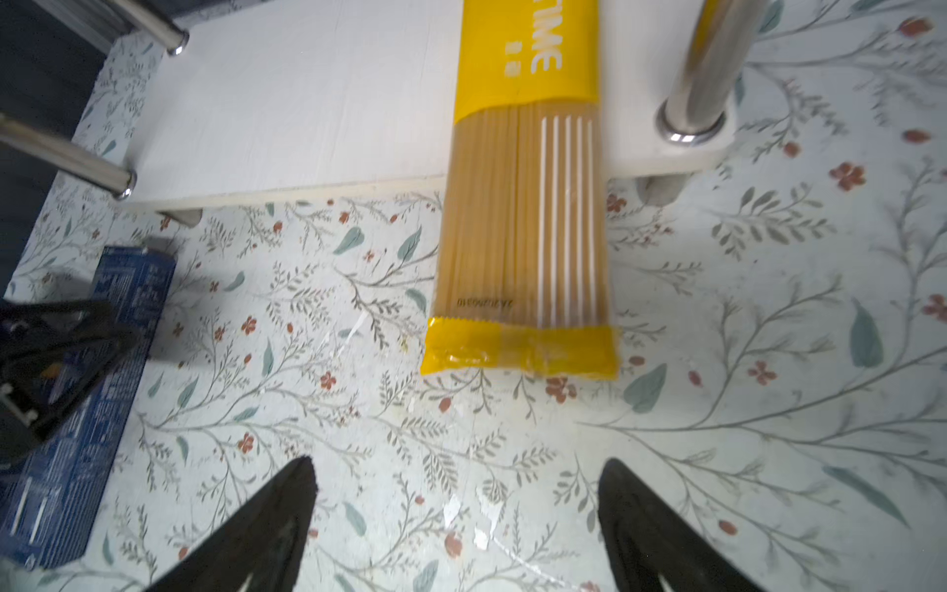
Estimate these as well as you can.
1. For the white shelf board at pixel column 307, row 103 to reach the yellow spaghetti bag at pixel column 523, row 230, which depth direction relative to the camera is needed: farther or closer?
Closer
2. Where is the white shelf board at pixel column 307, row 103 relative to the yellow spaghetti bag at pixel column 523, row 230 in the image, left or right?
Left
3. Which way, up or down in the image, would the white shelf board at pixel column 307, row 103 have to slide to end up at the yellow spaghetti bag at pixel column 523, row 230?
Down
